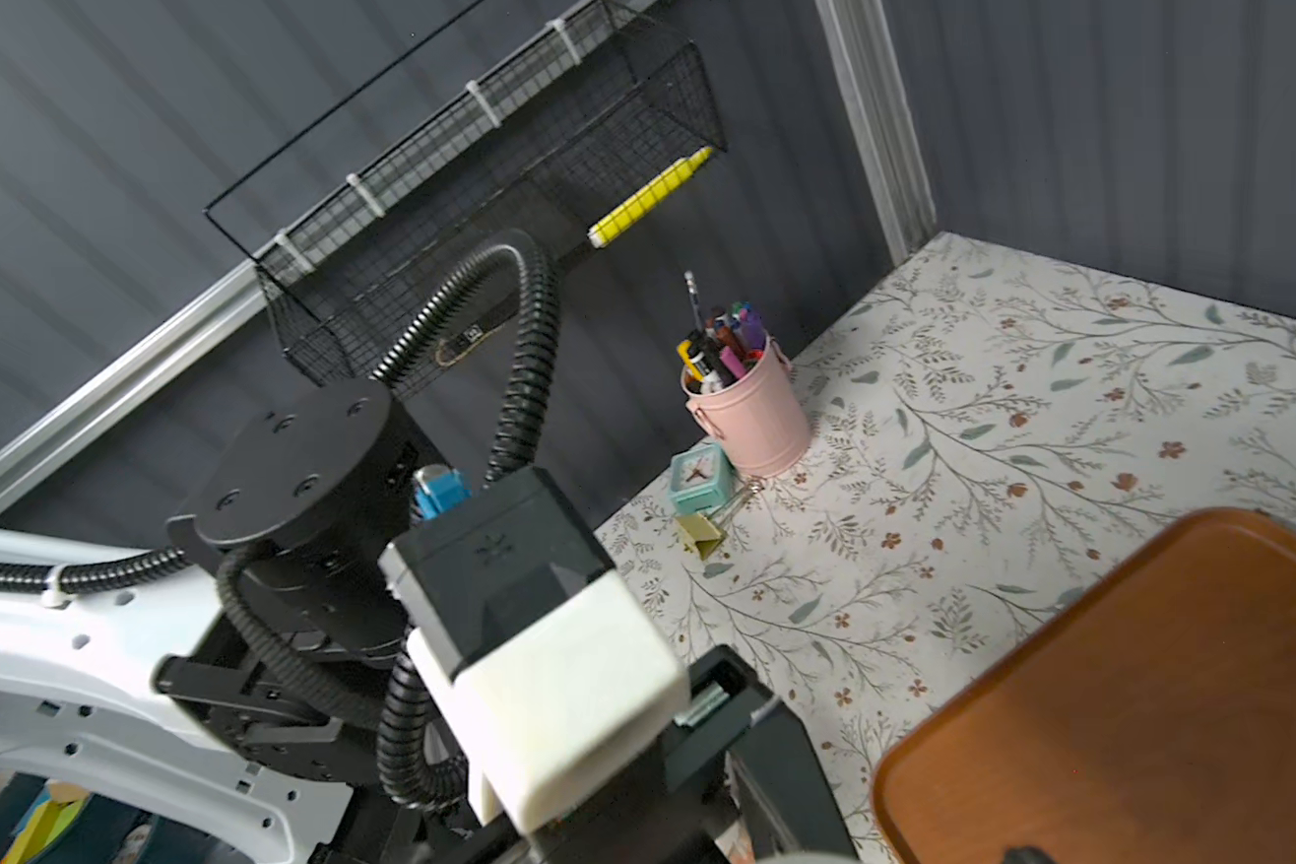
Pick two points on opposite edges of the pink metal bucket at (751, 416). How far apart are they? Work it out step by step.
True size ≈ 8.8 cm
Edges: (710, 435), (794, 395)
Size in the image = √((794 - 710)² + (435 - 395)²) = 93 px
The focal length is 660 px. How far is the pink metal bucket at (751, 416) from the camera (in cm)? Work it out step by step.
Distance from the camera = focal length · true size / size in the image = 660 · 8.8 / 93 = 62.5 cm
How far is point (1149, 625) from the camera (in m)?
0.416
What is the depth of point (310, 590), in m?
0.164
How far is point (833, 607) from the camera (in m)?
0.545
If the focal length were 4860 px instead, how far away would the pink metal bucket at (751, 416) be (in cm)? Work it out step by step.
Distance from the camera = focal length · true size / size in the image = 4860 · 8.8 / 93 = 459.9 cm
